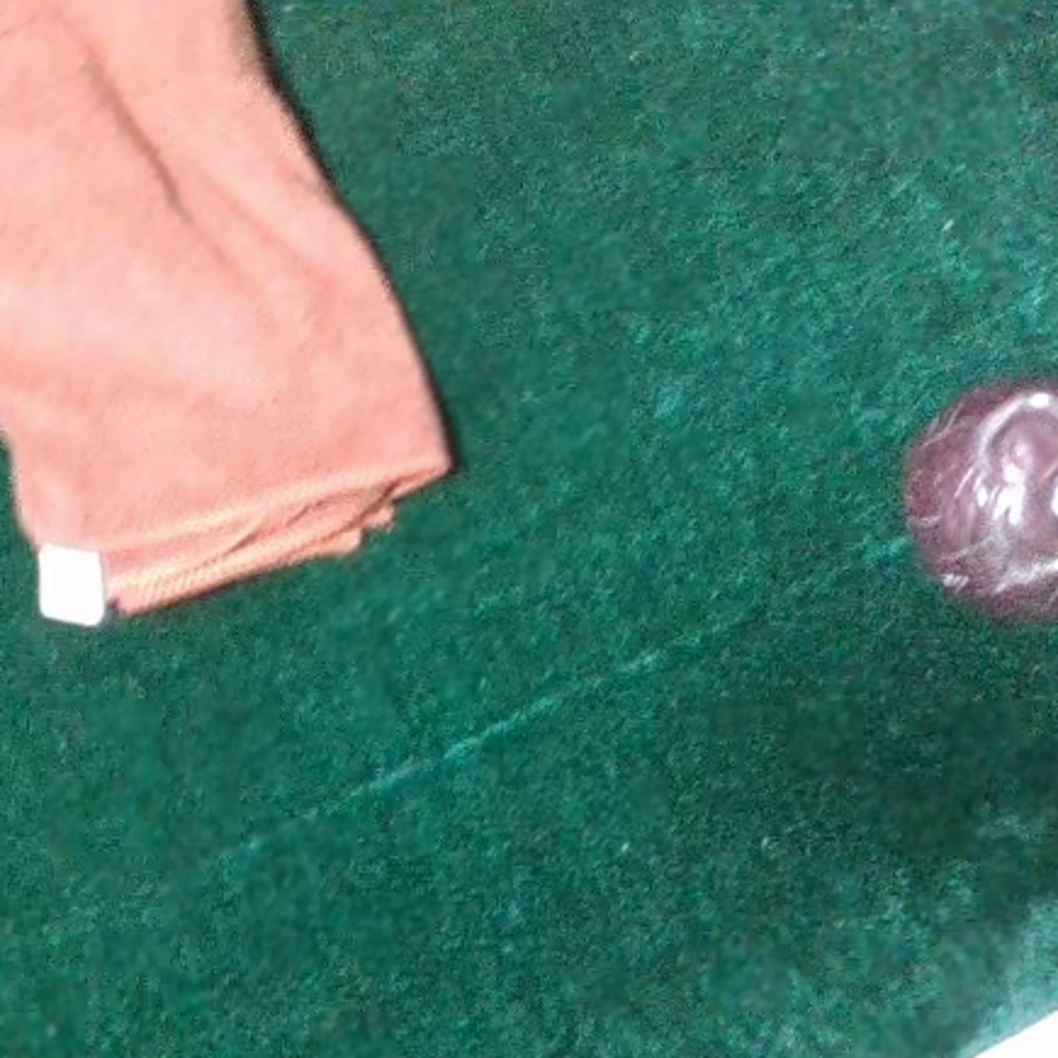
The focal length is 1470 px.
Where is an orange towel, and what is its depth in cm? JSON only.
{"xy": [137, 319], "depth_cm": 36.9}
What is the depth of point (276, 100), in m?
0.385
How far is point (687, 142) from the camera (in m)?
0.389
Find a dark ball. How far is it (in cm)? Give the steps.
Position in the image: (1034, 494)
Edge pixels: (1028, 383), (1049, 618)
Apparent span = sqrt((1049 - 1028)^2 + (618 - 383)^2) = 236 px
True span: about 5.8 cm
Depth = focal length * true span / apparent span = 1470 * 5.8 / 236 = 36.1 cm
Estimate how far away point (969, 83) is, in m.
0.399
